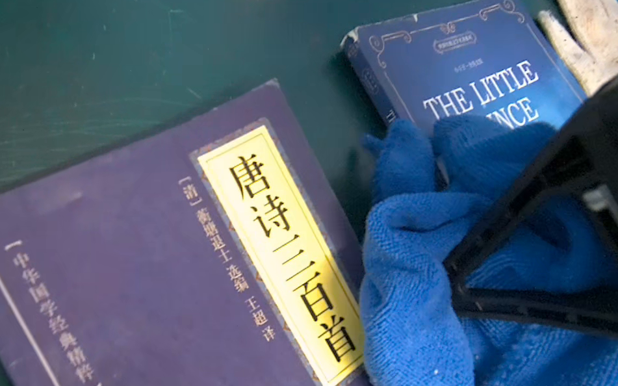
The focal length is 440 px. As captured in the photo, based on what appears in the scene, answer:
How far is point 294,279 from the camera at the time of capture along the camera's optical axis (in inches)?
6.44

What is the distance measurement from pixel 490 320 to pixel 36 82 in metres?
0.18

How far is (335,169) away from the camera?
0.666 ft

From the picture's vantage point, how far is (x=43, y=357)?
10.7 centimetres

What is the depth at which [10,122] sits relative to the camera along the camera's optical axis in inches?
5.20

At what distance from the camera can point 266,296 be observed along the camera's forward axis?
0.15m

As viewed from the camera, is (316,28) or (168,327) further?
(316,28)

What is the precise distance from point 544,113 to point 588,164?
7.14 inches

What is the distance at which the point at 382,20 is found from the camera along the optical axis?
0.27 metres

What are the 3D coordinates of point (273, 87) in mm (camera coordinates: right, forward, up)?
(-17, 198, 41)

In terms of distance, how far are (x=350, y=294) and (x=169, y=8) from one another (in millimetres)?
132

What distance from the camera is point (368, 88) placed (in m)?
0.23

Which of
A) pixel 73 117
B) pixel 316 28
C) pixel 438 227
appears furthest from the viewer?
pixel 316 28

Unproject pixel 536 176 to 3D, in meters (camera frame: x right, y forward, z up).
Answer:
(0.061, 0.140, 0.003)

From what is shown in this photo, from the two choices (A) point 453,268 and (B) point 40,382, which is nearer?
(B) point 40,382

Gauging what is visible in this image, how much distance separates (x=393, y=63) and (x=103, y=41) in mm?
138

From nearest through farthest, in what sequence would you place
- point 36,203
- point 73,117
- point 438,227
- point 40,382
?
point 40,382, point 36,203, point 73,117, point 438,227

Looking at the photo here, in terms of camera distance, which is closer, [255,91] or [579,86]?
[255,91]

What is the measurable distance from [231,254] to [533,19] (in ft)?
1.00

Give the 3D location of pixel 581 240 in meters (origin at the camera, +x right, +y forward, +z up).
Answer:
(0.077, 0.144, -0.015)

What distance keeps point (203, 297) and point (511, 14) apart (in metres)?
0.28

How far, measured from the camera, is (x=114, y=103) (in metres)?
0.16

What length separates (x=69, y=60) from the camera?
153 mm
